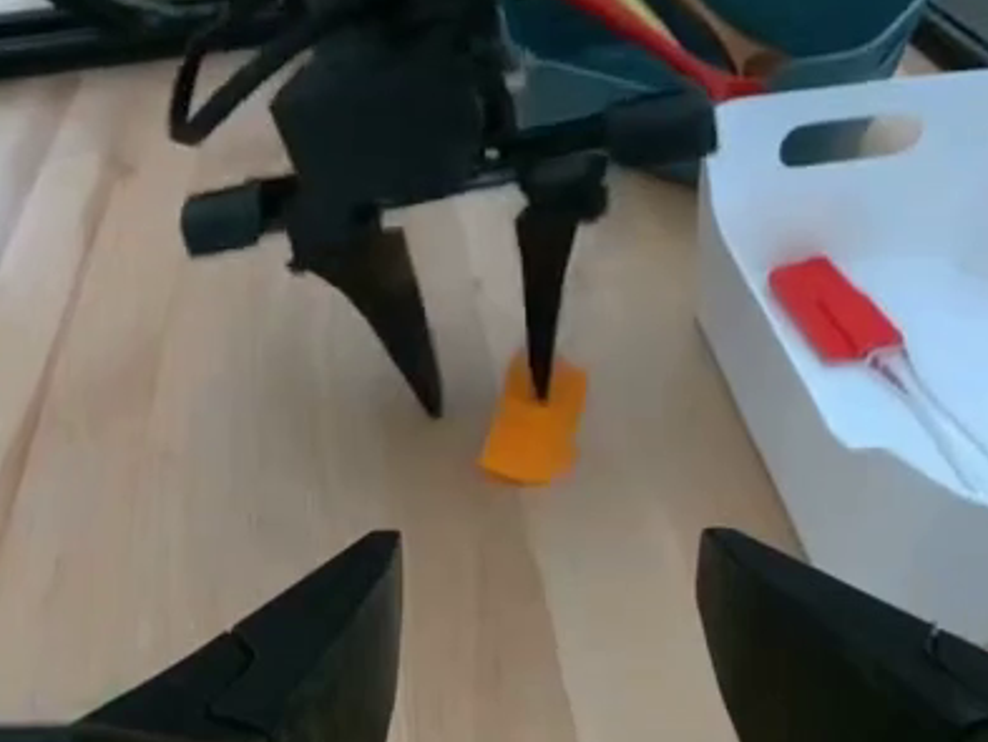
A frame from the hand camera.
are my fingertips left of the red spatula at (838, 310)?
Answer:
Yes
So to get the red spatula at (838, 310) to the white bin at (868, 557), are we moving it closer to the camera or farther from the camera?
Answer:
Closer
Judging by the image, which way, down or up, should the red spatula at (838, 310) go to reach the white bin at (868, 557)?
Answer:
Down
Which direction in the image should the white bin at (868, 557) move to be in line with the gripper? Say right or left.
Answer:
Left
